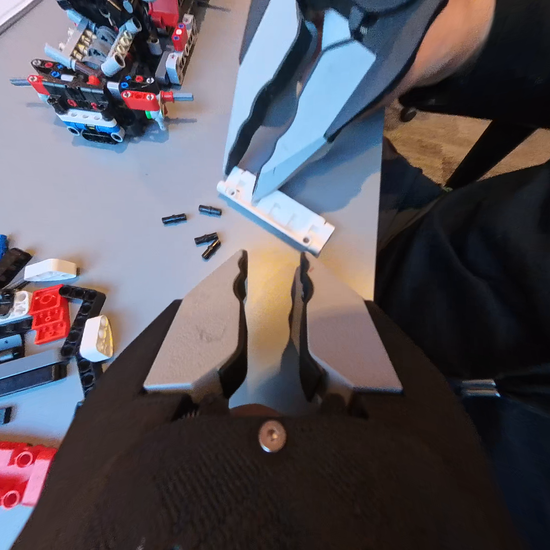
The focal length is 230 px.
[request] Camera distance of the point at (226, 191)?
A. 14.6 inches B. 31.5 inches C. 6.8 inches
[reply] C
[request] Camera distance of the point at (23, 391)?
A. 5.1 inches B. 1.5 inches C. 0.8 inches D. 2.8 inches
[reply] A
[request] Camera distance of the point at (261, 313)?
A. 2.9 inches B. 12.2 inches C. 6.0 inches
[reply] C
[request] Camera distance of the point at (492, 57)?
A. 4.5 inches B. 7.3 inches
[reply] B
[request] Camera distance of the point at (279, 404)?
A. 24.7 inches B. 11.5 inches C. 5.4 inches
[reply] C
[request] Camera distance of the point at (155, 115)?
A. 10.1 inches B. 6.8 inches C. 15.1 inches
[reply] B
